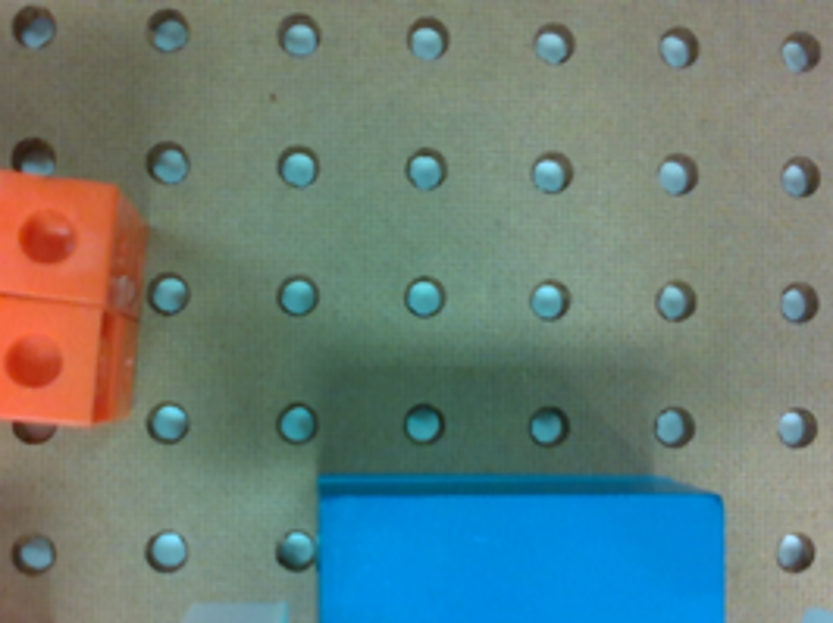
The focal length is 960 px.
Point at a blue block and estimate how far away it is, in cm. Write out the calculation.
Position in the image: (505, 612)
Edge pixels: (320, 613), (721, 613)
Size in the image = 721 - 320 = 401 px
Real size ≈ 6.8 cm
Distance from the camera = focal length × real size / size in the image = 960 × 6.8 / 401 = 16.3 cm
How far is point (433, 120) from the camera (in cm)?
19.0
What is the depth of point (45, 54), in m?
0.186
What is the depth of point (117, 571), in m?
0.188
